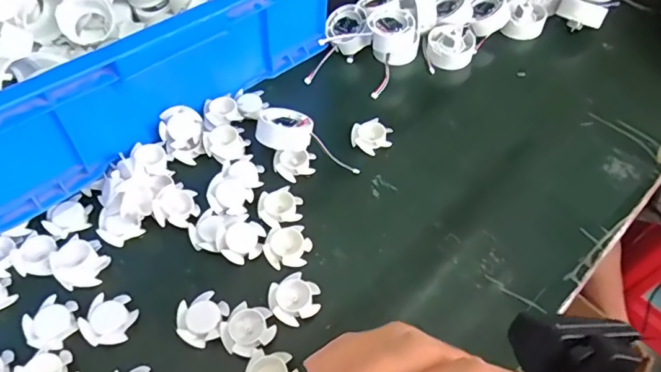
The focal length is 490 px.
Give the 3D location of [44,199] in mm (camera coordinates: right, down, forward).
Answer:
(-251, 12, 430)

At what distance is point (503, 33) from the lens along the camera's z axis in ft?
1.968

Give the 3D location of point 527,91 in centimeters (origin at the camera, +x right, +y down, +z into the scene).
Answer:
(21.9, -10.5, 54.1)

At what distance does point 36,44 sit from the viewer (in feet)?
1.634

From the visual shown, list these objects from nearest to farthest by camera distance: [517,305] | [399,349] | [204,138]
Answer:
1. [399,349]
2. [517,305]
3. [204,138]

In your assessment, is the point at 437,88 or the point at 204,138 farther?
the point at 437,88

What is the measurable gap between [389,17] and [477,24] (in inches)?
4.44

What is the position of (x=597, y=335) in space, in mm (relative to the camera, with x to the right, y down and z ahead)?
(138, 77, 253)

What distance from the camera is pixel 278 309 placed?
384mm

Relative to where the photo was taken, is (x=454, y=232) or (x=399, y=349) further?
(x=454, y=232)

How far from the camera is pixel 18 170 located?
41.0cm

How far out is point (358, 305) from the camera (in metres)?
0.400

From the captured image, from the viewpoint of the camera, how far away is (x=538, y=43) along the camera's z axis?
59.8cm

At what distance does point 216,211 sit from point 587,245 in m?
0.331

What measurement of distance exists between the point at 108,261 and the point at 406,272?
0.255 m

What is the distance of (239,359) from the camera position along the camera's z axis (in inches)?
14.53

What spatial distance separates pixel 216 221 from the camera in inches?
17.04

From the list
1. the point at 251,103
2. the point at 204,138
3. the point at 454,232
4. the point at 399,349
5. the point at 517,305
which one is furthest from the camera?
the point at 251,103

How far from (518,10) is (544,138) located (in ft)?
0.624

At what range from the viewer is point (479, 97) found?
1.791ft

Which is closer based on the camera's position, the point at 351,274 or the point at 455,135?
the point at 351,274

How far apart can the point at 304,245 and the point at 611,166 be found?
1.018ft

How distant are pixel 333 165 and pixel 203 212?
0.132m
